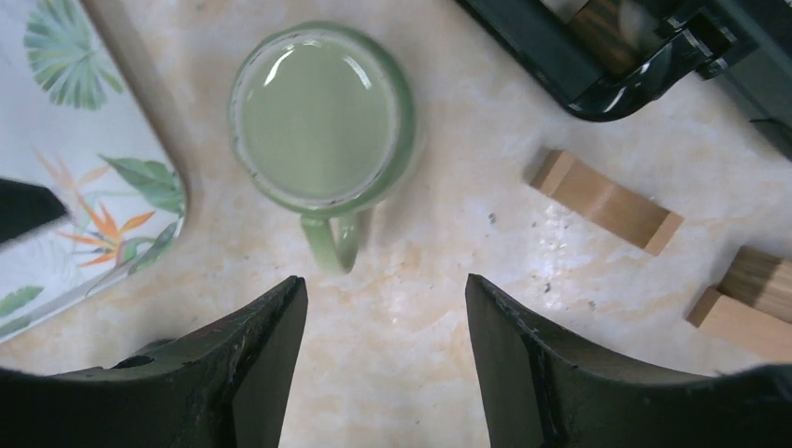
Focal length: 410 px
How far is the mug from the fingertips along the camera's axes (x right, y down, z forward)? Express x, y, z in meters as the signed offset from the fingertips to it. -0.026, -0.063, 0.015
